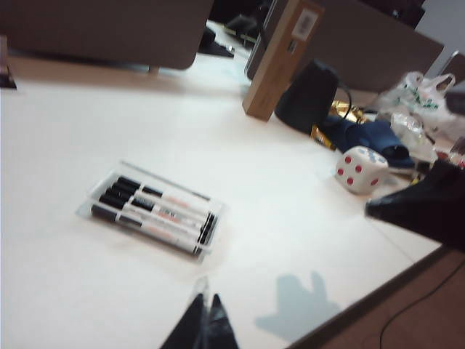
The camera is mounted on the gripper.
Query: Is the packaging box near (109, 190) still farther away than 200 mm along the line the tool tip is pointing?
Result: Yes
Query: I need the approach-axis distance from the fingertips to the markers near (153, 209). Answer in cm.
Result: 28.9
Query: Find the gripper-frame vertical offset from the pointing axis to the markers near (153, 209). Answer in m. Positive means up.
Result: -0.168
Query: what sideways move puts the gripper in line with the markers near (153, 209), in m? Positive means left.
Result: +0.105
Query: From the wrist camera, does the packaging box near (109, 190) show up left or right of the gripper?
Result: left
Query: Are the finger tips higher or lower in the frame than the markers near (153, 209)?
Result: Lower
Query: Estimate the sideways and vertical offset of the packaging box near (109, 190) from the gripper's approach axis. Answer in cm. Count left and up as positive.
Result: [+16.1, -14.6]
